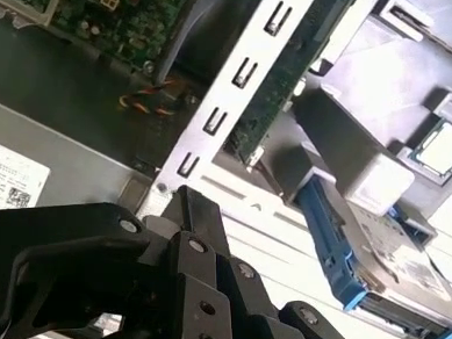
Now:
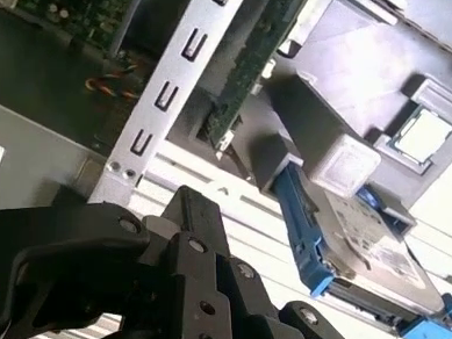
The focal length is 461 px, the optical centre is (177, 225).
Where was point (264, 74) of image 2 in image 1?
[295, 92]
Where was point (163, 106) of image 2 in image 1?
[211, 130]
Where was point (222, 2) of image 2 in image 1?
[273, 33]
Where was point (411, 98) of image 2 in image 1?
[434, 111]
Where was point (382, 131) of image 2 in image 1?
[404, 144]
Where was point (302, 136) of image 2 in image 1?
[330, 151]
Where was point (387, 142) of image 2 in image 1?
[409, 154]
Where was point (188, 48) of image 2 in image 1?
[239, 76]
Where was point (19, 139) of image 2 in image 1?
[63, 160]
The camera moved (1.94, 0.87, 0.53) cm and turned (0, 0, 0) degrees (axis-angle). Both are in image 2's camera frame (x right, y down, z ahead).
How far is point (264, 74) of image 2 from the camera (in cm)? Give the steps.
Same point in image 1: (295, 92)
Lens distortion: small
With the camera's turn undone = (295, 92) rotated by (0, 0, 0) degrees = (295, 92)
Shift in x = 295 − 264 = 31 px
Pixels from centre = 295 − 177 = 118 px
Depth = (focal length × move right − pixels from centre × move ahead) ÷ shift = (461 × 1.94 − 118 × 0.53) ÷ 31 = (894.34 − 62.54) ÷ 31 = 831.8 ÷ 31 = 26.8 cm
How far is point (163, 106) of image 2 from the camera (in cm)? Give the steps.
Same point in image 1: (211, 130)
Lens distortion: small
With the camera's turn undone = (211, 130) rotated by (0, 0, 0) degrees = (211, 130)
Shift in x = 211 − 163 = 48 px
Pixels from centre = 211 − 177 = 34 px
Depth = (focal length × move right − pixels from centre × move ahead) ÷ shift = (461 × 1.94 − 34 × 0.53) ÷ 48 = (894.34 − 18.02) ÷ 48 = 876.32 ÷ 48 = 18.3 cm
